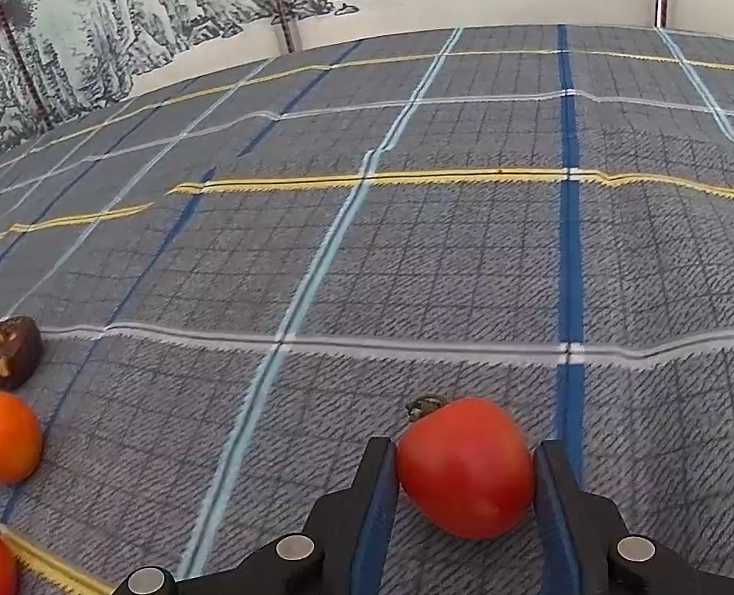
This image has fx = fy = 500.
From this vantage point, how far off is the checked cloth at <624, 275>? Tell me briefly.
Maybe 173 millimetres.
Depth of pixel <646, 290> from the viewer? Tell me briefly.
Roughly 165 millimetres from the viewpoint.
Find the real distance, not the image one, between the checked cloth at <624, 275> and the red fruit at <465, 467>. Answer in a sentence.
My estimate is 112 millimetres.
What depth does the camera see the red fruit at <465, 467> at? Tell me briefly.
105 millimetres or so.
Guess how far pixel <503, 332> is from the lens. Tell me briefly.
169 millimetres from the camera.
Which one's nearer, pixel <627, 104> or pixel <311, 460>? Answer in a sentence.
Pixel <311, 460> sits closer.
